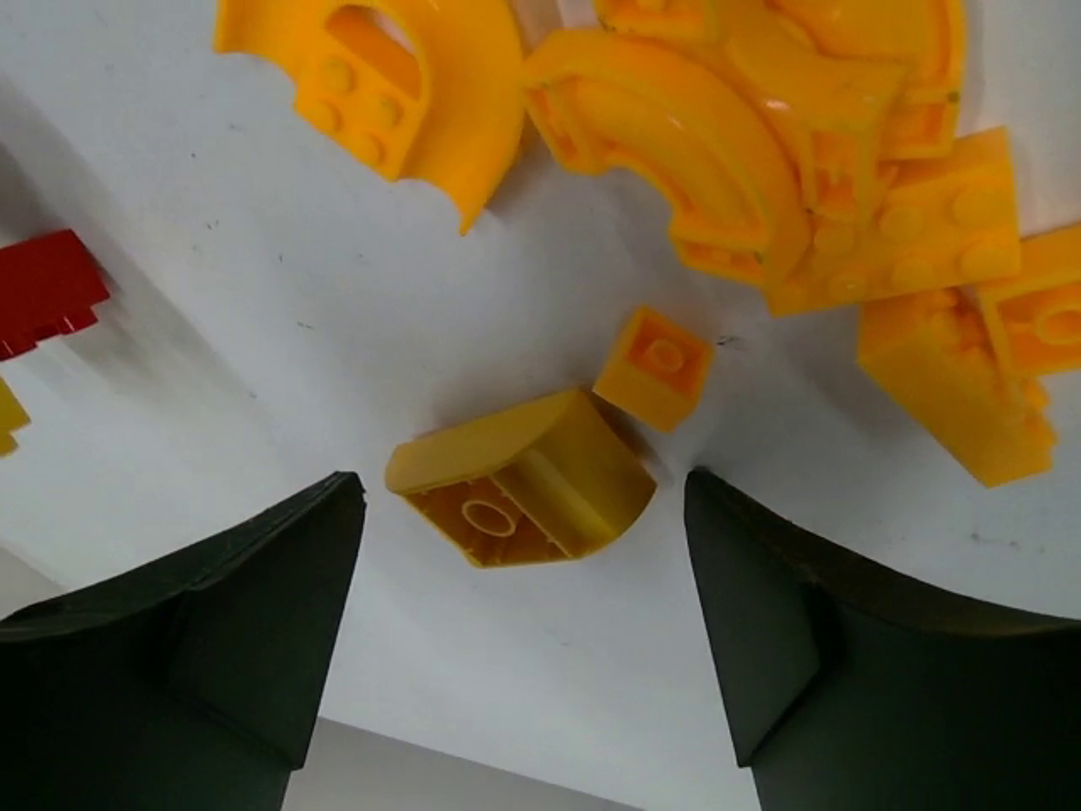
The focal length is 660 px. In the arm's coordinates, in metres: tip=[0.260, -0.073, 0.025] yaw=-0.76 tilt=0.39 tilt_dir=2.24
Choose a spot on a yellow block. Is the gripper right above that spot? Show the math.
Yellow block: pixel (531, 482)
Where the gripper would land: (519, 486)
Gap right in the image: about 0.006 m
Gap up in the image: about 0.013 m
Image right, in the arm's axes = (cos(yaw), sin(yaw)) = (cos(-0.76), sin(-0.76)) = (0.725, -0.689)
Image up, in the arm's axes = (-sin(yaw), cos(yaw)) = (0.689, 0.725)
Move = gap right * image right + gap up * image up = 0.006 * (0.725, -0.689) + 0.013 * (0.689, 0.725) = (0.013, 0.005) m
New position = tip + move = (0.260, -0.073) + (0.013, 0.005) = (0.273, -0.068) m
Distance to move = sqrt(0.013^2 + 0.005^2) = 0.014 m
Lined up (within 0.02 m)? 0.014 < 0.02, so yes
